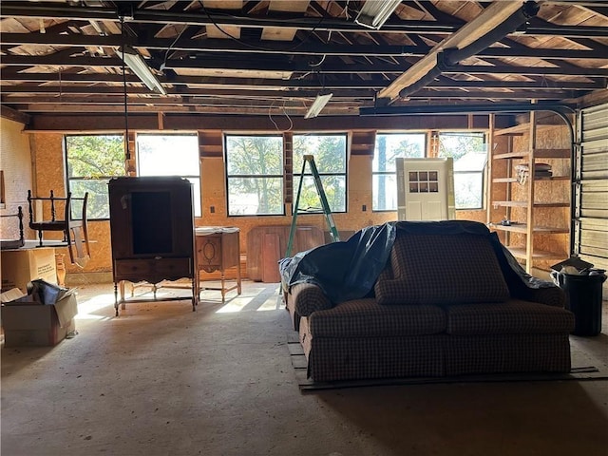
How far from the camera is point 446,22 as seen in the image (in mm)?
3428

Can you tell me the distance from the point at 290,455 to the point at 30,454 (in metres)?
1.35

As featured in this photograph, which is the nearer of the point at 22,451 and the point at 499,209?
the point at 22,451

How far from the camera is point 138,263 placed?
470 cm

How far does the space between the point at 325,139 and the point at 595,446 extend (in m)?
5.64

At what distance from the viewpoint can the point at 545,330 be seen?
3068 mm

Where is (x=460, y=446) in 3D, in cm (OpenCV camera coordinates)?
(83, 116, 226)

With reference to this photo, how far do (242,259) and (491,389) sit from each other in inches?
178

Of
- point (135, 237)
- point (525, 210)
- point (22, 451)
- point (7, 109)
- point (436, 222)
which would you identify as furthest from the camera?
point (525, 210)

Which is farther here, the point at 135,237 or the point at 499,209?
the point at 499,209

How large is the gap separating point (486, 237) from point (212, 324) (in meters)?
2.78

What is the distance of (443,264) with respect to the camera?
3232 mm

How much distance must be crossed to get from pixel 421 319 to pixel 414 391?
49cm

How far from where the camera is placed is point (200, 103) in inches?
232

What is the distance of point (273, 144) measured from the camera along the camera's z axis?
6988 mm

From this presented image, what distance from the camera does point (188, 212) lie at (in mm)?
4730

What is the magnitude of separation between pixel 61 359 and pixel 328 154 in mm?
4902

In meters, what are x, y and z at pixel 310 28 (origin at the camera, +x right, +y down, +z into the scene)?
(0.05, -1.49, 3.18)

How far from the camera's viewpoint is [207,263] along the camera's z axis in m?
5.30

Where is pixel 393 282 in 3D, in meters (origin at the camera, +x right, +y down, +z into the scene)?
(0.66, 0.40, 3.14)

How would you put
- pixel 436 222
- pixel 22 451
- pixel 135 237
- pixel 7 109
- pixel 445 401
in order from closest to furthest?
1. pixel 22 451
2. pixel 445 401
3. pixel 436 222
4. pixel 135 237
5. pixel 7 109

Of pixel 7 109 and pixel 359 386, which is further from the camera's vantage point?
pixel 7 109

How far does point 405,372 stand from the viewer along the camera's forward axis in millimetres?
3053
